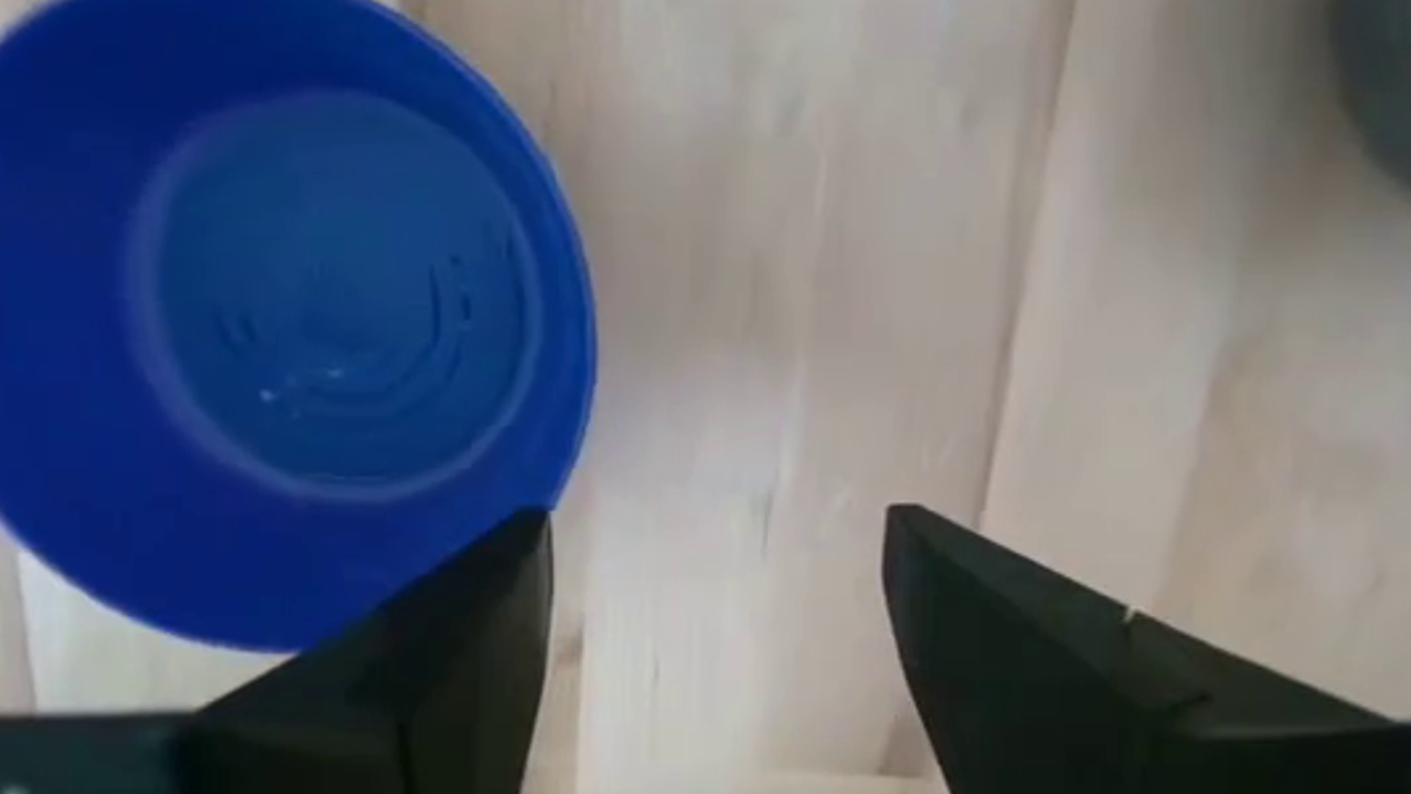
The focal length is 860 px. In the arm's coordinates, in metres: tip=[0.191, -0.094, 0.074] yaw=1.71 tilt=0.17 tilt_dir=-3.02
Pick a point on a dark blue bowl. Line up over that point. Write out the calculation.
Dark blue bowl: pixel (250, 303)
Going straight down, the gripper lands at: (692, 421)
Error right in the image ≈ -0.096 m
Error up in the image ≈ 0.027 m
Image right, in the arm's axes = (cos(yaw), sin(yaw)) = (cos(1.71), sin(1.71)) = (-0.139, 0.990)
Image up, in the arm's axes = (-sin(yaw), cos(yaw)) = (-0.990, -0.139)
Move = error right × image right + error up × image up = -0.096 × (-0.139, 0.990) + 0.027 × (-0.990, -0.139) = (-0.013, -0.099) m
Goal = tip + move = (0.191, -0.094) + (-0.013, -0.099) = (0.178, -0.193) m
Distance to move = √((-0.013)² + (-0.099)²) = 0.100 m
Lined up before the move (within 0.02 m)? 0.100 ≥ 0.02, so no
